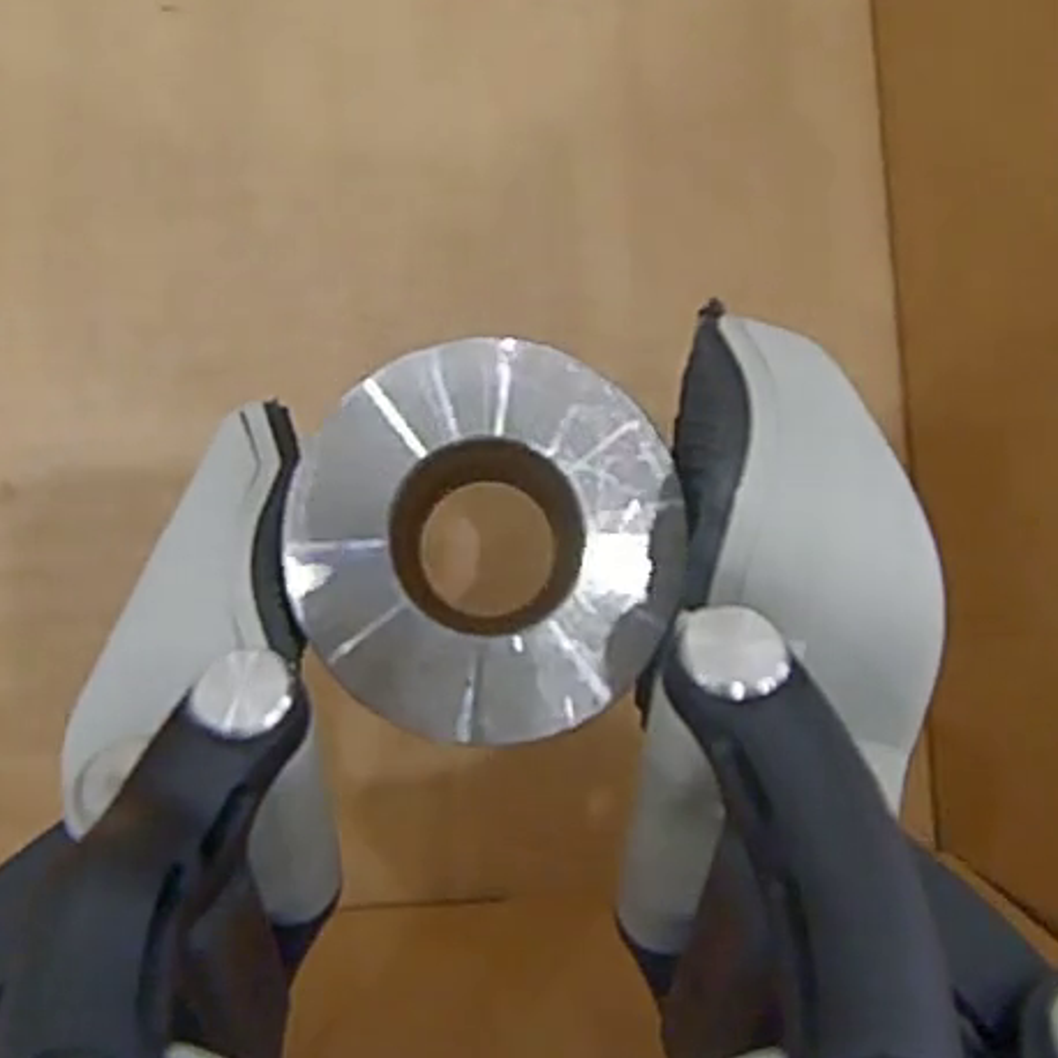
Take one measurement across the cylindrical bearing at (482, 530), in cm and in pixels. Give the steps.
Actual span ≈ 3.9 cm
Edges: (482, 338), (482, 742)
Span in the image = 742 - 338 = 404 px
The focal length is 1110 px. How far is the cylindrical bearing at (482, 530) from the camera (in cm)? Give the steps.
Depth = focal length × actual span / span in the image = 1110 × 3.9 / 404 = 10.7 cm
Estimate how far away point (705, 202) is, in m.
0.186
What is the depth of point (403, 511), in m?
0.110
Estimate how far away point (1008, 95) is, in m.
0.154
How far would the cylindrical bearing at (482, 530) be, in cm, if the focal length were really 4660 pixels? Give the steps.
Depth = focal length × actual span / span in the image = 4660 × 3.9 / 404 = 45.0 cm
